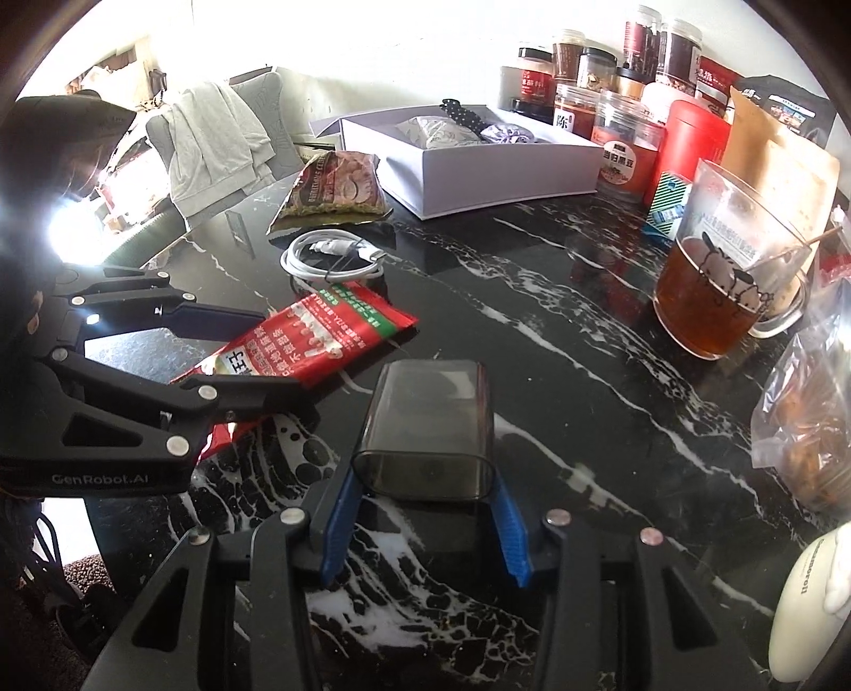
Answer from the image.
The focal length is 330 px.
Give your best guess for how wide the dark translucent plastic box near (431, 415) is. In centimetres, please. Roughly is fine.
Approx. 4 cm
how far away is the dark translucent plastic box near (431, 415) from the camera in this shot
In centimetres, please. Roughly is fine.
Approx. 10 cm
